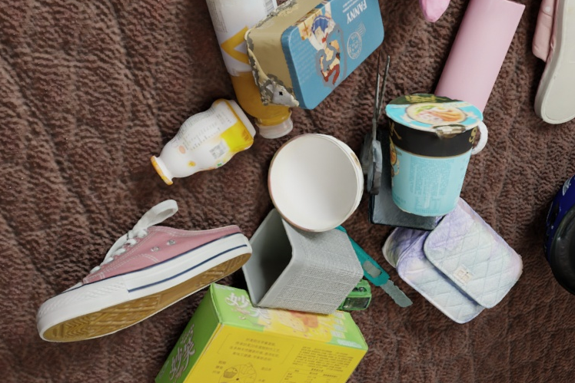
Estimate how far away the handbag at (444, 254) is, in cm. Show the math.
Edges: (395, 228), (481, 311)
Real span parallel to the image plane ≈ 16.6 cm
Span in the image = √((481 - 395)² + (311 - 228)²) = 120 px
Focal length ≈ 710 px
Depth = focal length × real span / span in the image = 710 × 16.6 / 120 = 98.2 cm
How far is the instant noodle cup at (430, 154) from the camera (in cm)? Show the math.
Edges: (432, 94), (432, 217)
Real span parallel to the image plane ≈ 14.3 cm
Span in the image = 217 - 94 = 123 px
Depth = focal length × real span / span in the image = 710 × 14.3 / 123 = 82.5 cm
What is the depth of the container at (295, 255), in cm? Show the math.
Edges: (241, 269), (362, 269)
Real span parallel to the image plane ≈ 14.6 cm
Span in the image = 362 - 241 = 121 px
Depth = focal length × real span / span in the image = 710 × 14.6 / 121 = 85.7 cm
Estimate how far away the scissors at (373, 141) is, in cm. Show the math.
Edges: (385, 56), (375, 193)
Real span parallel to the image plane ≈ 16.0 cm
Span in the image = √((385 - 375)² + (193 - 56)²) = 137 px
Depth = focal length × real span / span in the image = 710 × 16.0 / 137 = 82.9 cm
